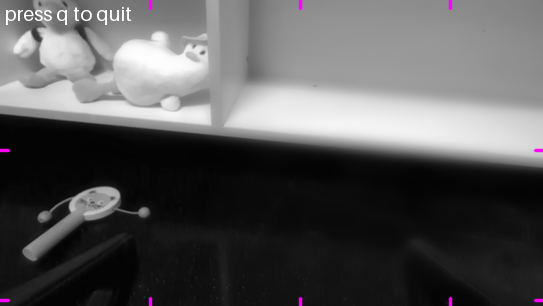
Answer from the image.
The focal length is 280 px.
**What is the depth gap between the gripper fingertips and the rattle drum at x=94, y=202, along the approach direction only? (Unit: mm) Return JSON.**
{"value_mm": 168}

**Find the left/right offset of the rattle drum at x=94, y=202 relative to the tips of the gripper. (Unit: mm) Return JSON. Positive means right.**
{"right_mm": -198}

